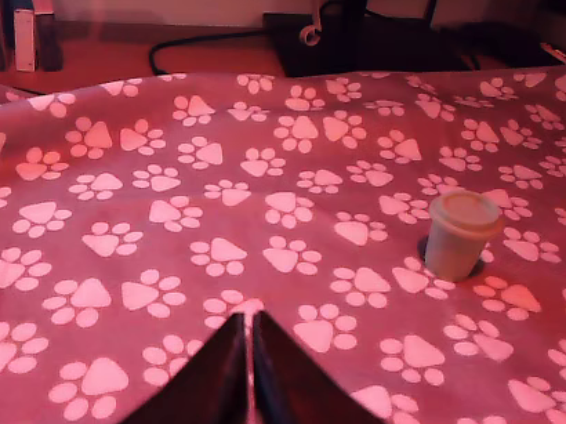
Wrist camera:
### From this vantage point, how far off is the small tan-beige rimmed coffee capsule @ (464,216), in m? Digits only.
0.302

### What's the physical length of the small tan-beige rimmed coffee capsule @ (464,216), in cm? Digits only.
4.5

